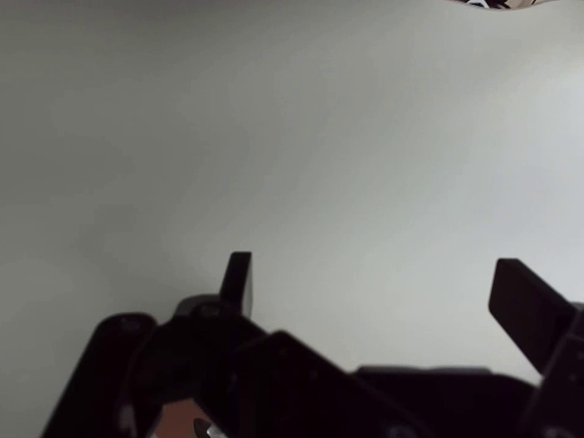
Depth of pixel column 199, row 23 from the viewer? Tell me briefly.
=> Somewhere near 48.0 cm.
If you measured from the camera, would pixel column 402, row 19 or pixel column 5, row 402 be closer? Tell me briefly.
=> Pixel column 402, row 19, it seems.
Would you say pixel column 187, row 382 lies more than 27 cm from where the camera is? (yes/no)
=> no
